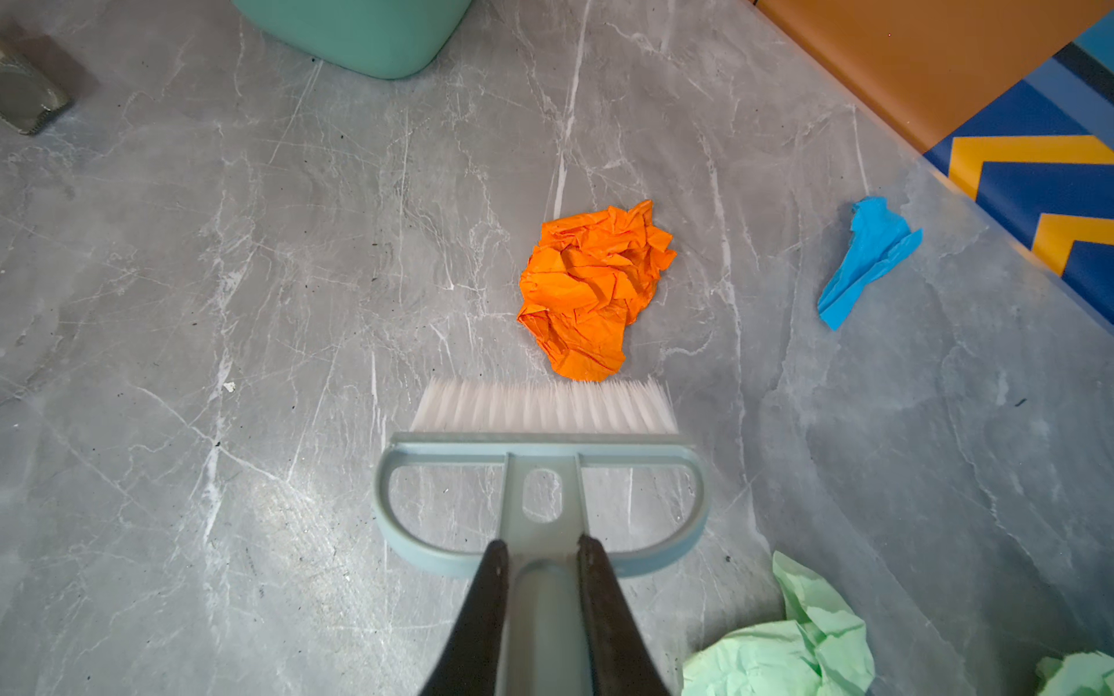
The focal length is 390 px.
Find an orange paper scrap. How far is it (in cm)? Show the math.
Location: (601, 257)
Edge pixels: (550, 360), (624, 210)
Apparent size = sqrt((624 - 550)^2 + (360 - 210)^2) = 167 px
True size ≈ 11.3 cm
Depth = focal length * true size / apparent size = 390 * 11.3 / 167 = 26.4 cm
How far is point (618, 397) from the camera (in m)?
0.143
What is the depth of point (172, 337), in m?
0.259
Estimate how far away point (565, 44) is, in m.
0.333
